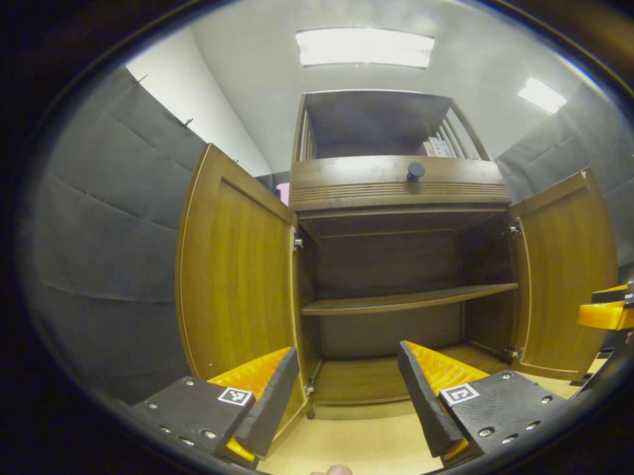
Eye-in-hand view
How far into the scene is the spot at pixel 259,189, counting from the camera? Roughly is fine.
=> 315 mm
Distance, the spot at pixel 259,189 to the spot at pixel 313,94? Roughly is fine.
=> 528 mm
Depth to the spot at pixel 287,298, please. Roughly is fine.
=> 372 mm
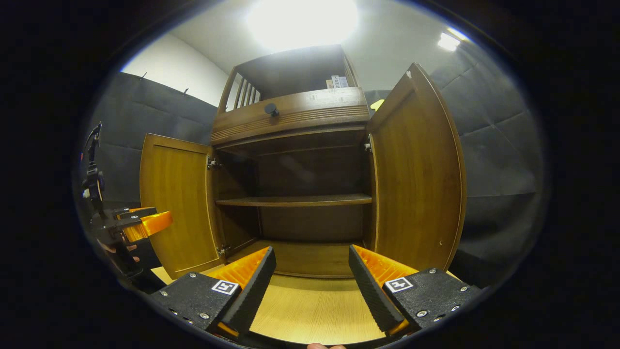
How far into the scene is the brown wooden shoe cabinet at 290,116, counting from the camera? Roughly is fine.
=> 447 mm
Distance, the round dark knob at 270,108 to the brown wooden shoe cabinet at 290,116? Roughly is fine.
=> 71 mm
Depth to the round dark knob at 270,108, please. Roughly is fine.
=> 426 mm
